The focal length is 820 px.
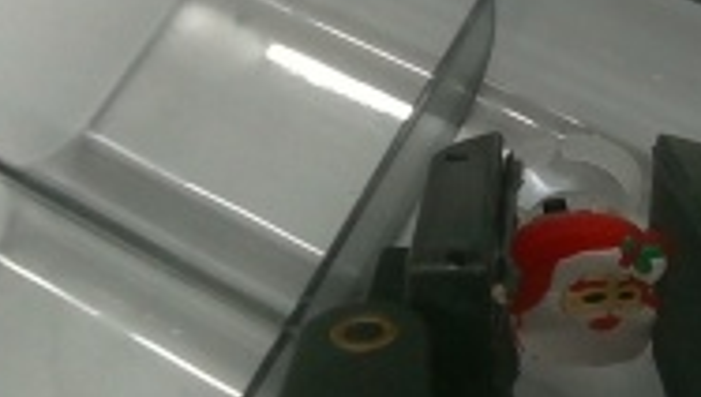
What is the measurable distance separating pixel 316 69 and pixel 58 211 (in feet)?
0.16

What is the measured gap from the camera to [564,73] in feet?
0.44

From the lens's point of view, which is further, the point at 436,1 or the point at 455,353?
the point at 436,1

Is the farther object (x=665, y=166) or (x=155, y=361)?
(x=155, y=361)

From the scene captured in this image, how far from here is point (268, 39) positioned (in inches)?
6.02

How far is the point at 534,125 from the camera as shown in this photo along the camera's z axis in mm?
139

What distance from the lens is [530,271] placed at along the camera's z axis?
8.8 centimetres

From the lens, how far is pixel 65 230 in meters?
0.15

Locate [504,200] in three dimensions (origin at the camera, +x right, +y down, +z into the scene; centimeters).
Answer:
(1.8, 0.0, 9.1)

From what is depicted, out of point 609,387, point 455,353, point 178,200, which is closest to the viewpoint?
point 455,353

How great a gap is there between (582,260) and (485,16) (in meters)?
0.05

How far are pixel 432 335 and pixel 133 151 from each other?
0.09 metres

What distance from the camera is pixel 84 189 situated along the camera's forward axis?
0.15m

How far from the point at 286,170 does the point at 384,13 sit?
0.03 m

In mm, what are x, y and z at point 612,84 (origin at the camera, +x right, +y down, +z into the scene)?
(43, -19, 129)

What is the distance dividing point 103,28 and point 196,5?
0.73 inches

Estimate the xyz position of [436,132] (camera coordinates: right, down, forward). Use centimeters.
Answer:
(1.4, -1.0, 12.9)

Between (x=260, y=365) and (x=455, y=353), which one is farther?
(x=260, y=365)

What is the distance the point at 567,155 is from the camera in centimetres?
9.6

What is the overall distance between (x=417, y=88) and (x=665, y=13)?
1.93 inches

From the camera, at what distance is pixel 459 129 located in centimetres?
13.8

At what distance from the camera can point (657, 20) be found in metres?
0.11

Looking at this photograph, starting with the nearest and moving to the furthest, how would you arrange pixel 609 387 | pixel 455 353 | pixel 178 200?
pixel 455 353 < pixel 609 387 < pixel 178 200
